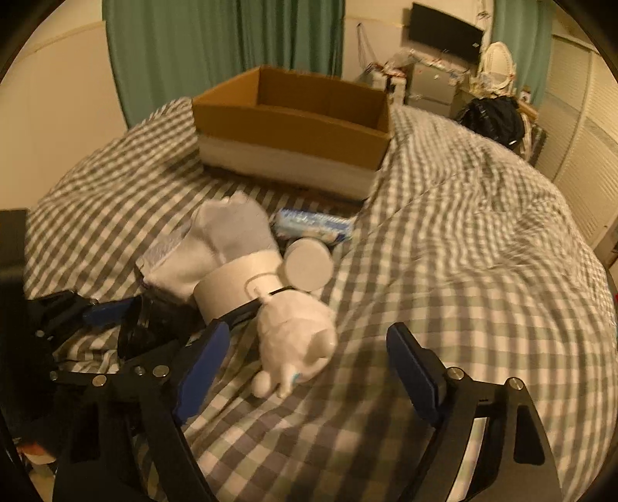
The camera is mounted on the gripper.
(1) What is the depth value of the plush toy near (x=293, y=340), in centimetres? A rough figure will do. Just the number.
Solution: 12
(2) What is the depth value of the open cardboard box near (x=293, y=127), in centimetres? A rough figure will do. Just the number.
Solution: 20
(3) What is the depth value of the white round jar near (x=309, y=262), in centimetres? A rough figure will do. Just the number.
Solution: 17
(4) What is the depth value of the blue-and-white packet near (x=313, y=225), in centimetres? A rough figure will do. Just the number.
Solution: 22
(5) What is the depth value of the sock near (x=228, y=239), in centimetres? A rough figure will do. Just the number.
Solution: 18
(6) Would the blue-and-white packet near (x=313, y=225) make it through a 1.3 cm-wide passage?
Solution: no
